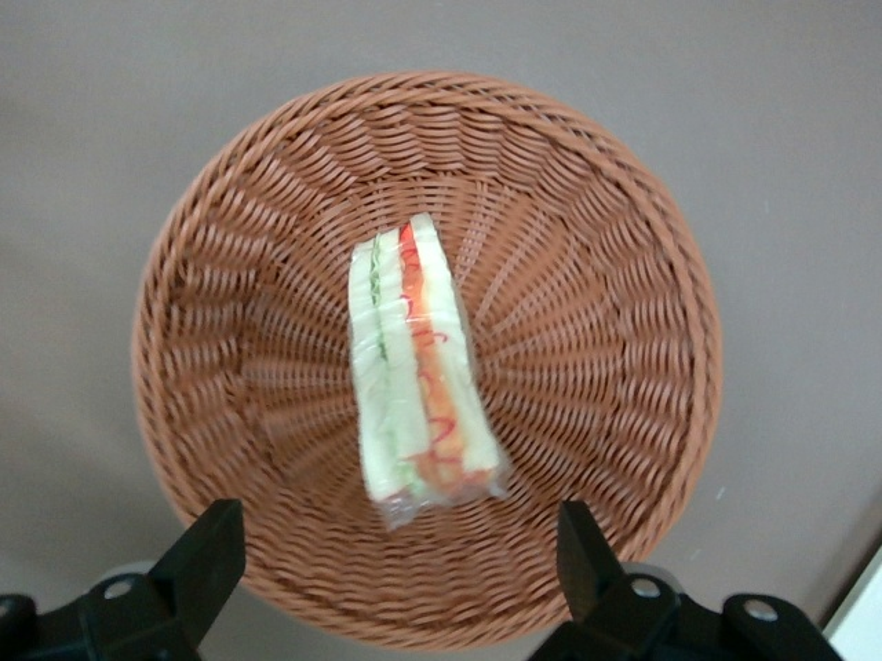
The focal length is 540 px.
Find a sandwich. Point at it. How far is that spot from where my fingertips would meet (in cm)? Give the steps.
Where the fingertips would meet: at (405, 508), depth ≈ 16.3 cm
Sandwich: at (414, 378), depth ≈ 21.0 cm
Ahead = object depth − fingertip depth = 21.0 − 16.3 = 4.7 cm
Right of the fingertips ≈ 0.0 cm
Down from the fingertips ≈ -3.7 cm
Straight-line distance = √(ahead² + right² + down²) = √(4.7² + 0.0² + (-3.7)²) = 6.0 cm
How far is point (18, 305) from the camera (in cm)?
32.1
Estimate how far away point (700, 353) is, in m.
0.255
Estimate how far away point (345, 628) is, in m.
0.285
